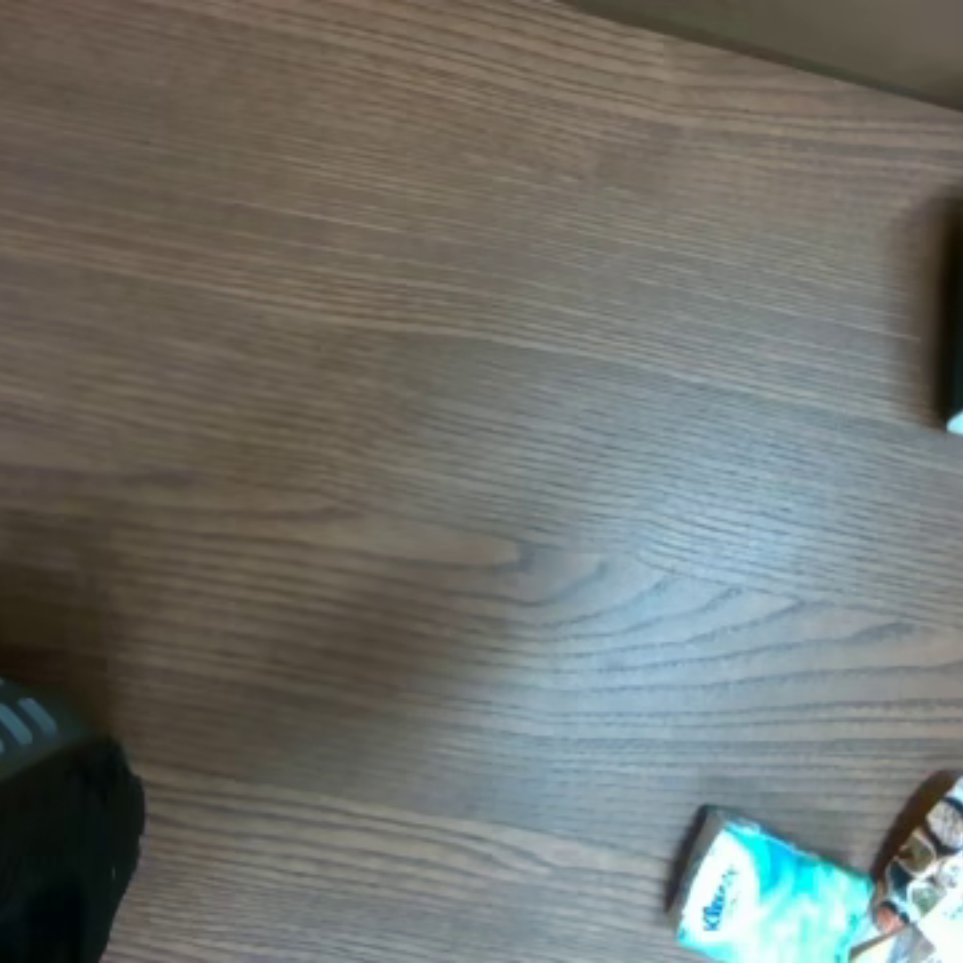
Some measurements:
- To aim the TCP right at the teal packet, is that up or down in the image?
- Needs to go down.
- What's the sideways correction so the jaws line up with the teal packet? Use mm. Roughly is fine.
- Just about 79mm to the right.
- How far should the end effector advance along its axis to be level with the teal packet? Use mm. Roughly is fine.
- It's 175mm.
